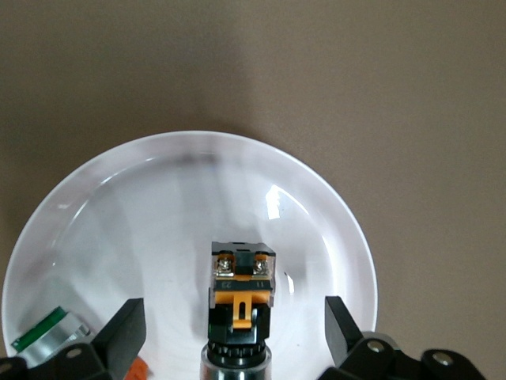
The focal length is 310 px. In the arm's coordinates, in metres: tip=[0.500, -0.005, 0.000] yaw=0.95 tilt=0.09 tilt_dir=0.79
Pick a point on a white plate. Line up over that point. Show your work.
White plate: pixel (125, 229)
Going straight down, the gripper lands at: (234, 302)
Error right in the image ≈ -0.055 m
Error up in the image ≈ 0.042 m
Image right, in the arm's axes = (cos(yaw), sin(yaw)) = (cos(0.95), sin(0.95)) = (0.582, 0.813)
Image up, in the arm's axes = (-sin(yaw), cos(yaw)) = (-0.813, 0.582)
Move = error right * image right + error up * image up = -0.055 * (0.582, 0.813) + 0.042 * (-0.813, 0.582) = (-0.066, -0.020) m
Goal = tip + move = (0.500, -0.005) + (-0.066, -0.020) = (0.434, -0.025) m
Distance to move = sqrt((-0.066)^2 + (-0.020)^2) = 0.069 m
Lined up already (within 0.02 m)? 0.069 >= 0.02, so no
